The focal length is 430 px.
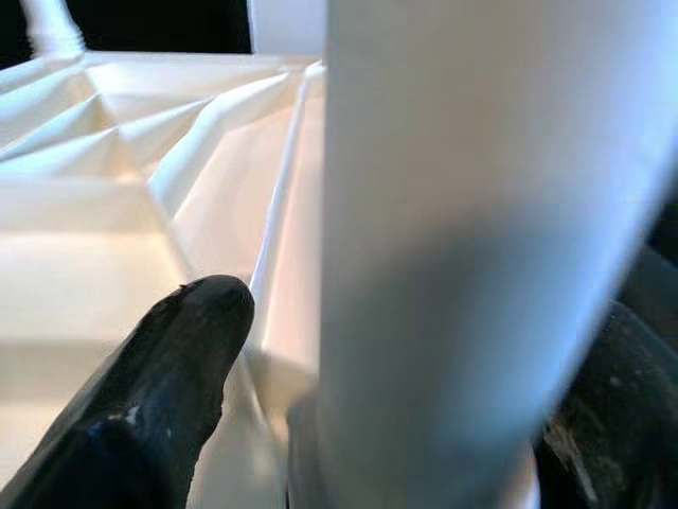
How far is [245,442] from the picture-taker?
94 mm

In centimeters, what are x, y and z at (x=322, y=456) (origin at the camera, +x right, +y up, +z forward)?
(-0.3, -3.7, 7.5)

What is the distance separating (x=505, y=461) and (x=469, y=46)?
0.192 ft

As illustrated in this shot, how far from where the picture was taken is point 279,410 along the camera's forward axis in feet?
0.323

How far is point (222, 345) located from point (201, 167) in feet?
0.521

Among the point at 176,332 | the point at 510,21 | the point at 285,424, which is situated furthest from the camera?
the point at 285,424

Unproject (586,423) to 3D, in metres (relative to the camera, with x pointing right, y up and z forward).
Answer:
(0.036, -0.025, 0.061)

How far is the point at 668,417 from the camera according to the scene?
0.177 feet

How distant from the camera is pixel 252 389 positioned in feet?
0.335

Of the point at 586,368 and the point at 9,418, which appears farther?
the point at 9,418

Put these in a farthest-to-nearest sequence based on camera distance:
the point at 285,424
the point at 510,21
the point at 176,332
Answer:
1. the point at 285,424
2. the point at 176,332
3. the point at 510,21

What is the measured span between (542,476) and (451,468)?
0.051 feet

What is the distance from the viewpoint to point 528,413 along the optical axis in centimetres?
6.2

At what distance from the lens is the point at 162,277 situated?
0.136 m

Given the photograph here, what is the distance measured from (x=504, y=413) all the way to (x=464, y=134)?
0.039 m

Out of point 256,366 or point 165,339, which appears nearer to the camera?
point 165,339

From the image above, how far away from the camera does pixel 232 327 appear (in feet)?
0.266

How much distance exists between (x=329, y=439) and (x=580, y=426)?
0.039 metres

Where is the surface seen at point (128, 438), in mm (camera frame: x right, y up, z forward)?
(-28, -25, 55)

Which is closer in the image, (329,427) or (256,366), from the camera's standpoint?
(329,427)

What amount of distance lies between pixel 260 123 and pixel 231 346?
21.8cm

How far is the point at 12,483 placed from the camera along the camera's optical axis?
0.173 feet

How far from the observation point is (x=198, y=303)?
76 mm
